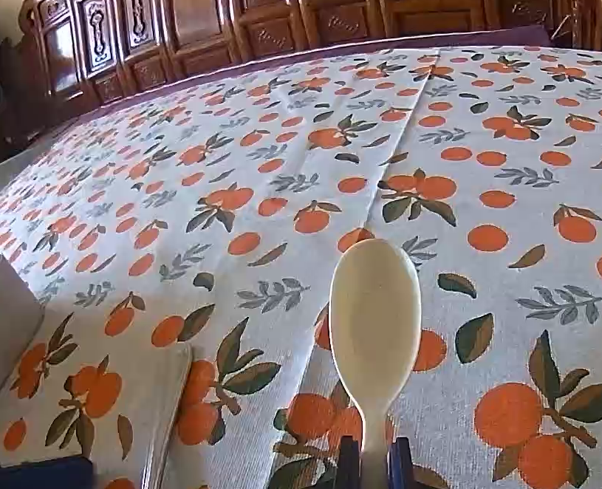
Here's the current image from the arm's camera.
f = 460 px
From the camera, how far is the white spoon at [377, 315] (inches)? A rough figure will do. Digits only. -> 6
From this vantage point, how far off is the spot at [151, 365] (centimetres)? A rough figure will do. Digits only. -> 21
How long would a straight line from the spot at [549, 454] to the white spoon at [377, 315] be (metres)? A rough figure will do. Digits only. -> 0.08
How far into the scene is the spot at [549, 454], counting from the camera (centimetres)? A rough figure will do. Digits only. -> 12
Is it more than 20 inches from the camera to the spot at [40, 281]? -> Nope.
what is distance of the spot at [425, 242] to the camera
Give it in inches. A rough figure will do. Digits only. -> 9
